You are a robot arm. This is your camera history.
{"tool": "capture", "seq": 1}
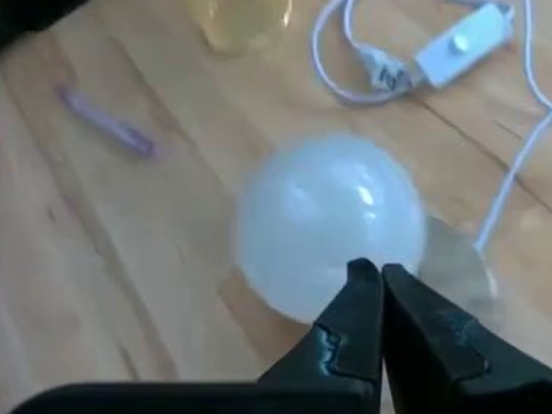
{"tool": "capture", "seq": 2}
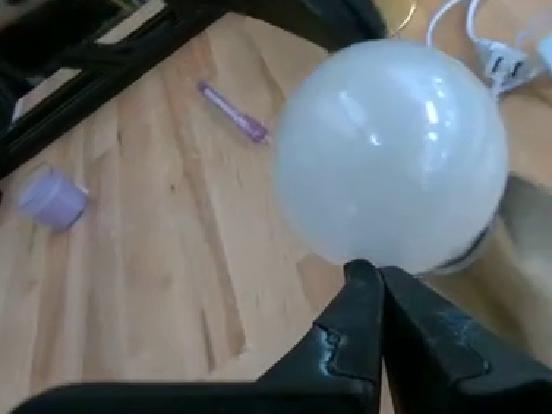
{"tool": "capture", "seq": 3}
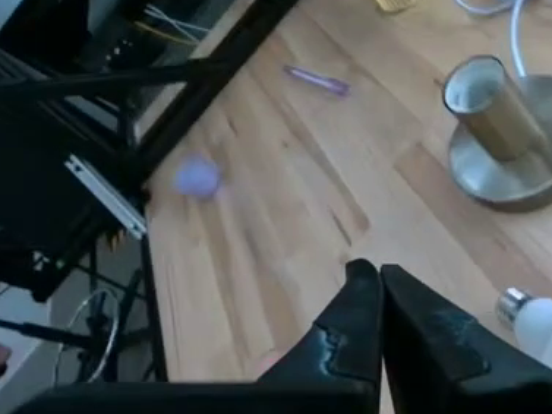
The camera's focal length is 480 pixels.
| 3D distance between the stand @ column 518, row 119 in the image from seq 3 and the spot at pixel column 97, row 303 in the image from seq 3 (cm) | 218.6 |
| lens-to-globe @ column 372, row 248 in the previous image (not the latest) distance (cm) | 11.0 |
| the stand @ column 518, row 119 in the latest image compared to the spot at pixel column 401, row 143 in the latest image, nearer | stand @ column 518, row 119 in the latest image |
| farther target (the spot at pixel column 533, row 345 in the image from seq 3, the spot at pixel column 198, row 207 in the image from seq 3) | spot at pixel column 198, row 207 in the image from seq 3 |
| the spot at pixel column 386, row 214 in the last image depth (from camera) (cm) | 38.2 |
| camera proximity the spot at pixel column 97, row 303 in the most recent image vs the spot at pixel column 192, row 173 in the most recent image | spot at pixel column 192, row 173 in the most recent image |
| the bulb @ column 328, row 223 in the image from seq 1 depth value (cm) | 13.1 |
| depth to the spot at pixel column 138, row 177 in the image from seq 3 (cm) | 75.9 |
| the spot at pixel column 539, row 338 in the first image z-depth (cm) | 21.9 |
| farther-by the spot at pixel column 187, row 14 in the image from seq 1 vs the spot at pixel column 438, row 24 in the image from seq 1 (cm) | 10.5 |
